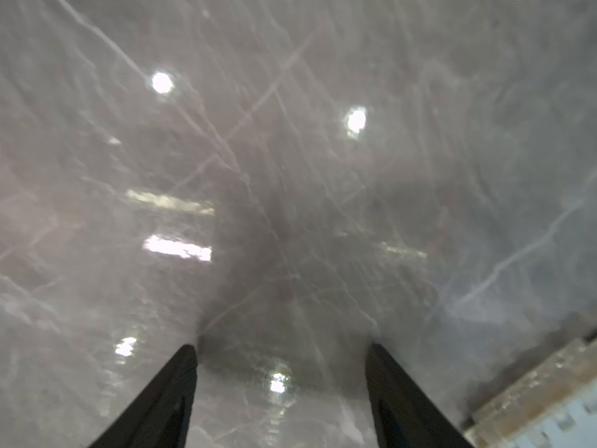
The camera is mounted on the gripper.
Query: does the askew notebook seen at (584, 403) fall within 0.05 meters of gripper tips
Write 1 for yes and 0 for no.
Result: 0
